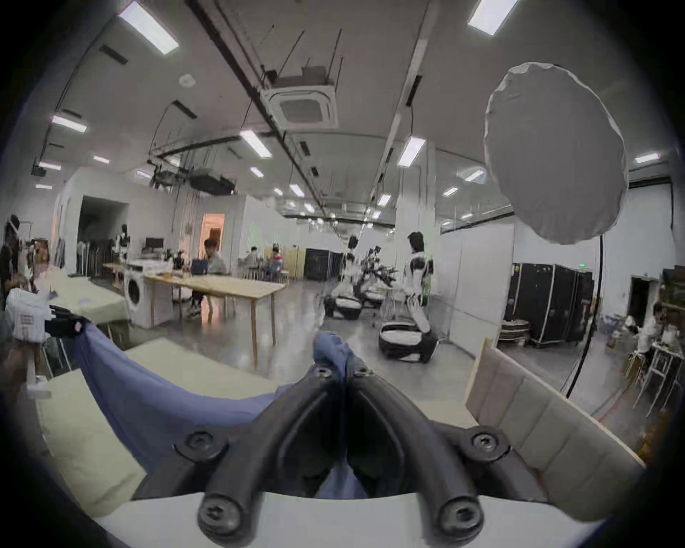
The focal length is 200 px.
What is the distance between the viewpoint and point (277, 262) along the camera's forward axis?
21.351ft

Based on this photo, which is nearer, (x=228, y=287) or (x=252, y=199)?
(x=228, y=287)

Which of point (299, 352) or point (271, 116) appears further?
point (271, 116)

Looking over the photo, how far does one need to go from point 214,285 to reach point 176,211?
6.72 metres

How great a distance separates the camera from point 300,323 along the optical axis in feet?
10.90

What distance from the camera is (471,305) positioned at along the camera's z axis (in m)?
2.42

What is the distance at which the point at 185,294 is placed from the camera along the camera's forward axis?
10.314 feet

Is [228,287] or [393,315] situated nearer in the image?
[228,287]

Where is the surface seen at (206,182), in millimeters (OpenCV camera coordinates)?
(-4461, -3023, 5217)

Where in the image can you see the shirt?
(158, 396)

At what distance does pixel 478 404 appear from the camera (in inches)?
26.76

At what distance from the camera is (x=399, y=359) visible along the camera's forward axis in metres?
2.21

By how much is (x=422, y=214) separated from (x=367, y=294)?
2893 mm

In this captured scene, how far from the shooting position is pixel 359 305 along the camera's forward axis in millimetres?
3741

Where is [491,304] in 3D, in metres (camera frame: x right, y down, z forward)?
(1.840, 0.378, 2.055)

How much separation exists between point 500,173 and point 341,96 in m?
4.55

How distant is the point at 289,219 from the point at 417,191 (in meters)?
5.16

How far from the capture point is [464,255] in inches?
105.63
